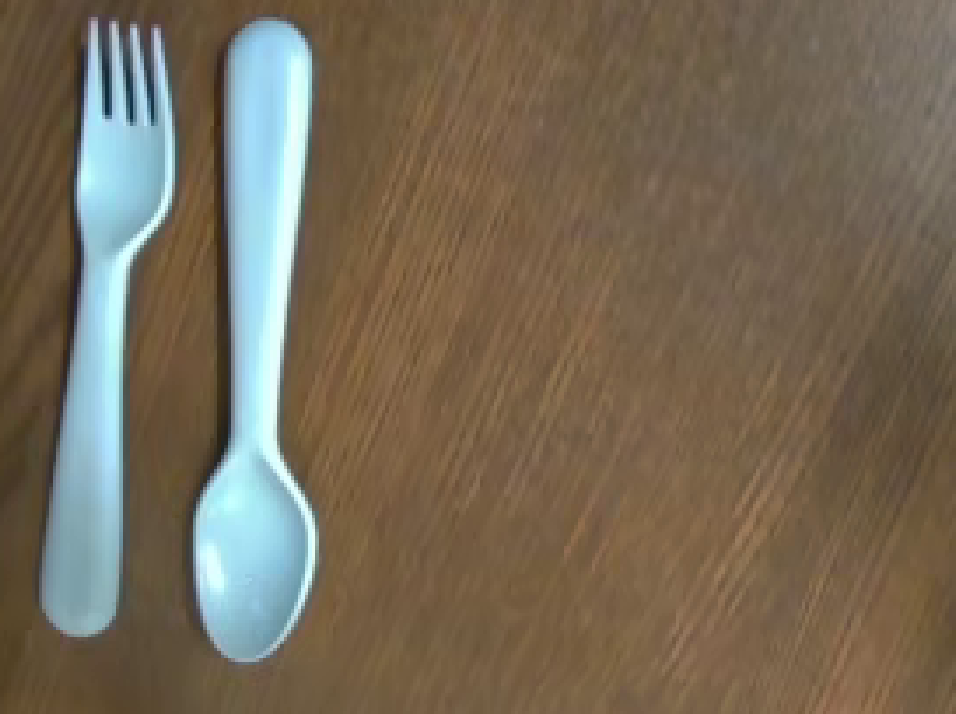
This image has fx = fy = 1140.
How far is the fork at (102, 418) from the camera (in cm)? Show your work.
Physical size: about 16.0 cm
Edge pixels: (84, 636), (137, 26)
Apparent size = sqrt((137 - 84)^2 + (636 - 26)^2) = 612 px
Depth = focal length * physical size / apparent size = 1140 * 16.0 / 612 = 29.8 cm
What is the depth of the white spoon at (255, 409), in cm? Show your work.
Physical size: about 16.2 cm
Edge pixels: (255, 22), (255, 659)
Apparent size = 659 - 22 = 637 px
Depth = focal length * physical size / apparent size = 1140 * 16.2 / 637 = 29.0 cm
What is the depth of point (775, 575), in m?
0.29
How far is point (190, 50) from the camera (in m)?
0.29
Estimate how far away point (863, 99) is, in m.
0.27
